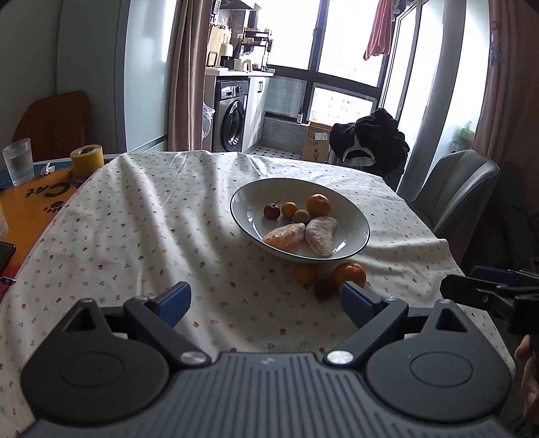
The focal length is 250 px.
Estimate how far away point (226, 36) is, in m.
2.081
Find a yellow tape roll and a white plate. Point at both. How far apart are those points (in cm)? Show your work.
Yellow tape roll: pixel (87, 158), depth: about 42.0 cm
White plate: pixel (248, 202), depth: about 38.2 cm
Offset across the image: about 36.9 cm
Depth offset = 42.0 - 38.2 = 3.8 cm
Straight-line distance = sqrt(offset across the image^2 + depth offset^2) = sqrt(36.9^2 + 3.8^2) = 37.1 cm
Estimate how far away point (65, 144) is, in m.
0.755
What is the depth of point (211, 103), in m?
1.520
